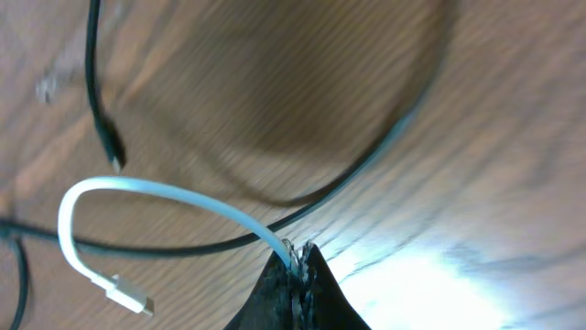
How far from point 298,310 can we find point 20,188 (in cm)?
23.2

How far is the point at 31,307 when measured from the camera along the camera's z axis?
0.208 meters

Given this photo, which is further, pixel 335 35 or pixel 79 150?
pixel 79 150

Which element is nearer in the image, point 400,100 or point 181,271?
point 400,100

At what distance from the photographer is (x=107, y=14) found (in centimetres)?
17.7

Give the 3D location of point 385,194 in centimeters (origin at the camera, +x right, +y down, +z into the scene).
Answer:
(5.0, 1.7, 15.8)

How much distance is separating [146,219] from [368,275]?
138 mm

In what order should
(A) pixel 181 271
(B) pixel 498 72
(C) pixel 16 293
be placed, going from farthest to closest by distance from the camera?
(C) pixel 16 293 > (A) pixel 181 271 > (B) pixel 498 72

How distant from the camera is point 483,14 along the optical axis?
5.59 inches

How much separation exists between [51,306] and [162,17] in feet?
0.683

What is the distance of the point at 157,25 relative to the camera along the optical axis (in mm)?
172

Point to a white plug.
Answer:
[128,298]

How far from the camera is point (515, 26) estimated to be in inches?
5.52

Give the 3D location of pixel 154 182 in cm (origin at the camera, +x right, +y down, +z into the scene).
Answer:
(-8.2, 1.2, 18.0)

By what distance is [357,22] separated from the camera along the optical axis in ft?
0.500

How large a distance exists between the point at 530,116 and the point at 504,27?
45 millimetres

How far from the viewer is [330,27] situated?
155 mm

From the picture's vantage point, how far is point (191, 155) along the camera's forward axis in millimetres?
176
